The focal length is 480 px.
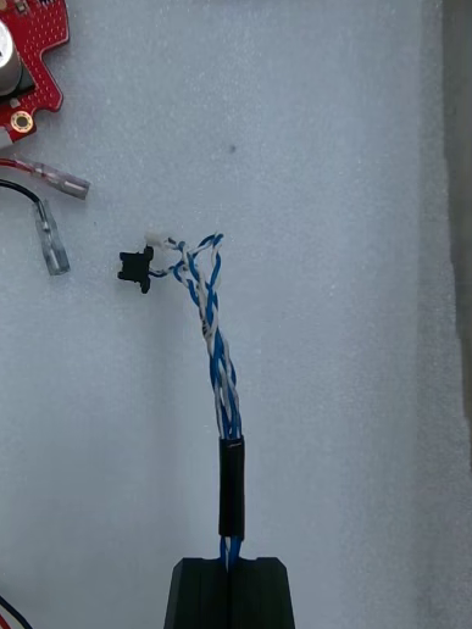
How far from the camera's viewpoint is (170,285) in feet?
0.53

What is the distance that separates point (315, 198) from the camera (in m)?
0.17

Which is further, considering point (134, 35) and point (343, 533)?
point (343, 533)

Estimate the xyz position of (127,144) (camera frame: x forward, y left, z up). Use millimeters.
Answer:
(156, 35, 54)

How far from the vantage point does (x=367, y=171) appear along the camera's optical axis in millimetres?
171

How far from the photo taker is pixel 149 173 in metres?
0.16

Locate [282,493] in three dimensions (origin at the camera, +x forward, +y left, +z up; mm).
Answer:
(178, -17, -67)

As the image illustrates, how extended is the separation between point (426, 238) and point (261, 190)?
0.06m

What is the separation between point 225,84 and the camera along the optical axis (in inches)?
6.28

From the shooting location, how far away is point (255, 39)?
0.16 metres

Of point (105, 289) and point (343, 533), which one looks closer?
point (105, 289)

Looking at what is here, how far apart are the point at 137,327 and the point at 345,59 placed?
0.11 m

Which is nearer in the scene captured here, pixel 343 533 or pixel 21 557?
pixel 21 557

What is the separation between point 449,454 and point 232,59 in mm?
164

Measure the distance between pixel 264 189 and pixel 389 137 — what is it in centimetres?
4.9

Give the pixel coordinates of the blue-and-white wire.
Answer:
(214, 350)

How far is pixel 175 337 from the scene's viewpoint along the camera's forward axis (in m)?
0.17

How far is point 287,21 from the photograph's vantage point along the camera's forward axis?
6.33 inches
